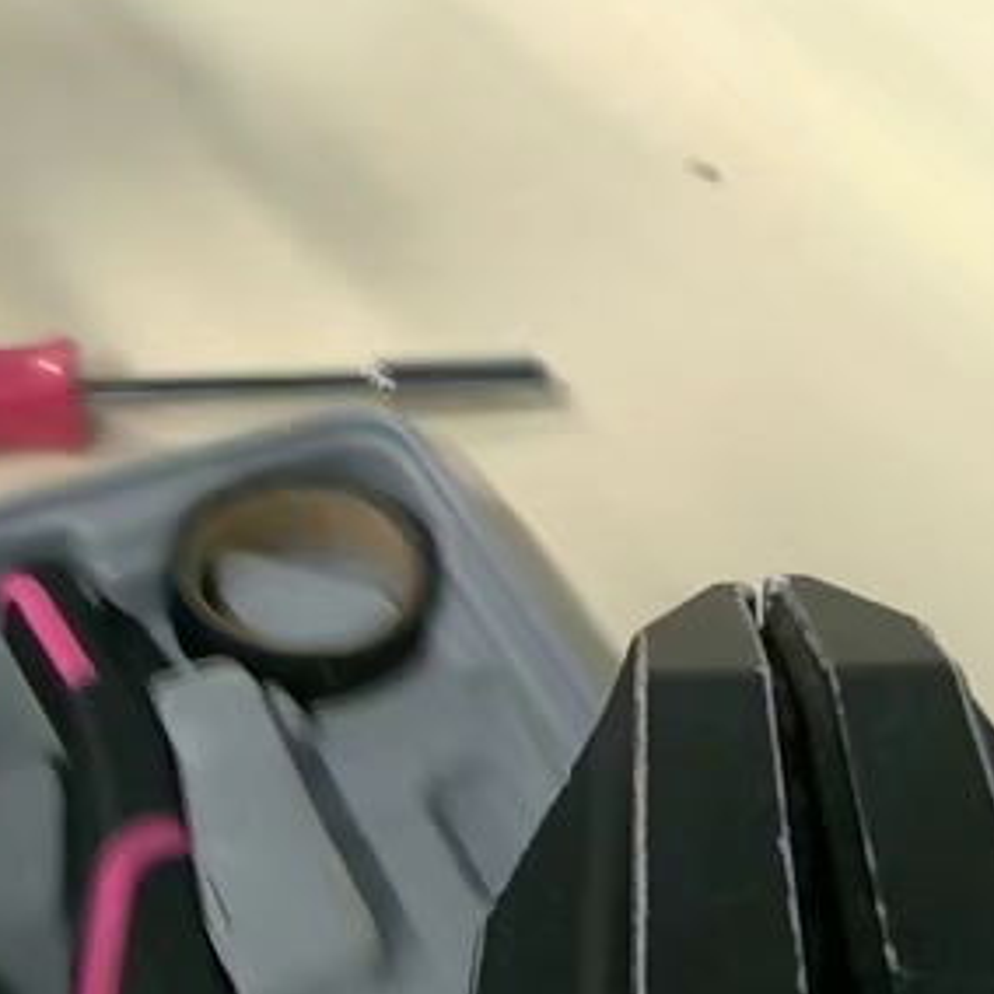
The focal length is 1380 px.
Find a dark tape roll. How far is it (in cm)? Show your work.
Pixel: (281, 519)
Edge pixels: (169, 593), (435, 593)
Apparent size = 435 − 169 = 266 px
Physical size ≈ 4.1 cm
Depth = focal length × physical size / apparent size = 1380 × 4.1 / 266 = 21.3 cm
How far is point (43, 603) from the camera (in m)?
0.209
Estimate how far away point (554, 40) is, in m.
0.397
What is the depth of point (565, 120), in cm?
36.4
